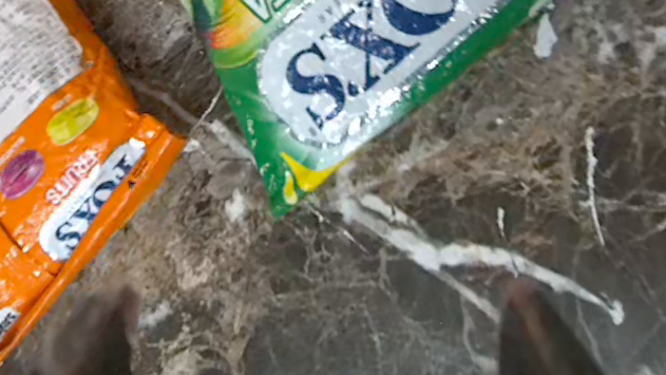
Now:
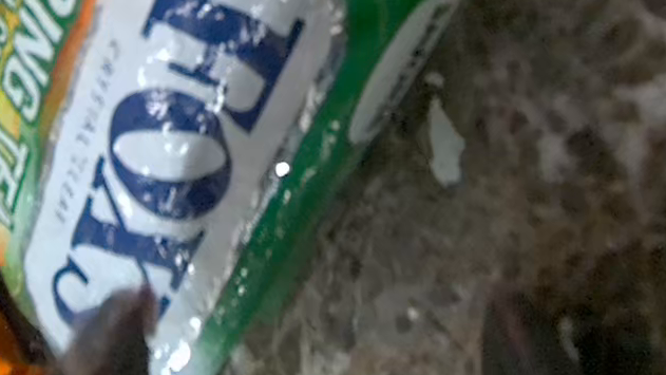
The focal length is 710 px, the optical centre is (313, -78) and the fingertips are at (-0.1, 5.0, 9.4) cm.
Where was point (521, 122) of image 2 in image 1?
[593, 33]
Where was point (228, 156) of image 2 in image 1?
[454, 7]
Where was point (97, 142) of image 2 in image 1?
out of view
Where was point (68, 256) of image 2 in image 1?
[314, 43]
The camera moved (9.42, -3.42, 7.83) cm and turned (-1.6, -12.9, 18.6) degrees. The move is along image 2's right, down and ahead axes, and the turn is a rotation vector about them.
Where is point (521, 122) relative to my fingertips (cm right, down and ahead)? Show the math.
Same point in image 1: (593, 33)
Lens distortion: small
Without the rotation = (593, 33) rotated by (1.6, 12.9, -18.6) degrees = (817, -109)
Parallax in x = 817 − 521 = 296 px
Pixels from centre = 817 − 313 = 504 px
Depth = (focal length × move right − pixels from centre × move ahead) ÷ parallax = (710 × 9.42 − 504 × 7.83) ÷ 296 = (6688.2 − 3946.32) ÷ 296 = 2741.88 ÷ 296 = 9.3 cm
Right of the camera ≈ 2.7 cm
Down from the camera ≈ 2.4 cm
Offset = (right, down, depth) − fingertips = (2.7, 2.4, 9.3) − (-0.1, 5.0, 9.4) = (2.8, -2.6, -0.1) cm
Between the fingers? no
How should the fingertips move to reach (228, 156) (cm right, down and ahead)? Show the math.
Same point in image 1: (454, 7)
Lens distortion: small
Without the rotation = (454, 7) rotated by (1.6, 12.9, -18.6) degrees = (646, -87)
Parallax in x = 646 − 228 = 418 px
Pixels from centre = 646 − 313 = 333 px
Depth = (focal length × move right − pixels from centre × move ahead) ÷ parallax = (710 × 9.42 − 333 × 7.83) ÷ 418 = (6688.2 − 2607.39) ÷ 418 = 4080.81 ÷ 418 = 9.8 cm
Right of the camera ≈ -1.2 cm
Down from the camera ≈ 3.0 cm
Offset = (right, down, depth) − fingertips = (-1.2, 3.0, 9.8) − (-0.1, 5.0, 9.4) = (-1.1, -2.0, 0.4) cm
Between the fingers? maybe
